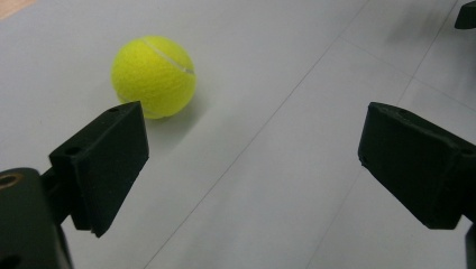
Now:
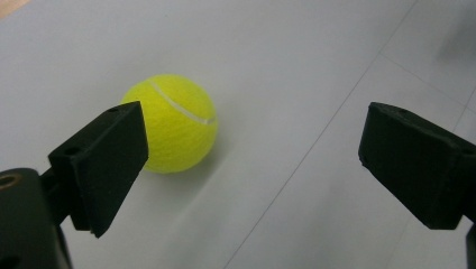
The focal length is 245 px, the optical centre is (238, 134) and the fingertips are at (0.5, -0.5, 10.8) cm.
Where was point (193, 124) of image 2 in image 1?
[173, 69]
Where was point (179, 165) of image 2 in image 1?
[162, 104]
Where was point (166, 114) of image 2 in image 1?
[151, 57]
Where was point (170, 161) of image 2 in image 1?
[153, 99]
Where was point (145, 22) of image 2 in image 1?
[140, 13]
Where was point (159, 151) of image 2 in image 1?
[145, 88]
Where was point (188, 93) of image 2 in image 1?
[170, 46]
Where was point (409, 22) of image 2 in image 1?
[364, 13]
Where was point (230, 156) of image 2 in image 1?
[209, 112]
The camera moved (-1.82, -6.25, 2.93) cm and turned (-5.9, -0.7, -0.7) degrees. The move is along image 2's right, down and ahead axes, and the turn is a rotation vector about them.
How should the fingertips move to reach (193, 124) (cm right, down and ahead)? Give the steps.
Match in image 1: (173, 69)
Lens distortion: small
Without the rotation = (173, 69) rotated by (5.9, 0.7, 0.7) degrees = (175, 41)
Shift in y = 41 - 124 = -83 px
Pixels from centre = 41 - 134 = -93 px
Depth = (focal length · move down - pixels from centre · move ahead) / shift = (245 · (-6.25) - (-93) · 2.93) / (-83) = (-1531.25 - (-272.49)) / (-83) = -1258.76 / (-83) = 15.2 cm
Right of the camera = (x - centre x) · depth / focal length = (193 - 238) · 15.2 / 245 = -2.8 cm
Down from the camera = (y - centre y) · depth / focal length = (124 - 134) · 15.2 / 245 = -0.6 cm
From the fingertips = (right, down, depth) - fingertips = (-2.8, -0.6, 15.2) - (0.5, -0.5, 10.8) = (-3.3, -0.1, 4.4) cm
If I closed now, would that point be between the fingertips? no
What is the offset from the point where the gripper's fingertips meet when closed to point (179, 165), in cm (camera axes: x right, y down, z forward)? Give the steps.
Match in image 1: (162, 104)
Lens distortion: small
Without the rotation = (162, 104) rotated by (5.9, 0.7, 0.7) degrees = (164, 77)
Shift in y = 77 - 165 = -88 px
Pixels from centre = 77 - 134 = -57 px
Depth = (focal length · move down - pixels from centre · move ahead) / shift = (245 · (-6.25) - (-57) · 2.93) / (-88) = (-1531.25 - (-167.01)) / (-88) = -1364.24 / (-88) = 15.5 cm
Right of the camera = (x - centre x) · depth / focal length = (179 - 238) · 15.5 / 245 = -3.7 cm
Down from the camera = (y - centre y) · depth / focal length = (165 - 134) · 15.5 / 245 = 2.0 cm
From the fingertips = (right, down, depth) - fingertips = (-3.7, 2.0, 15.5) - (0.5, -0.5, 10.8) = (-4.2, 2.5, 4.7) cm
If I closed now, would that point be between the fingertips? no
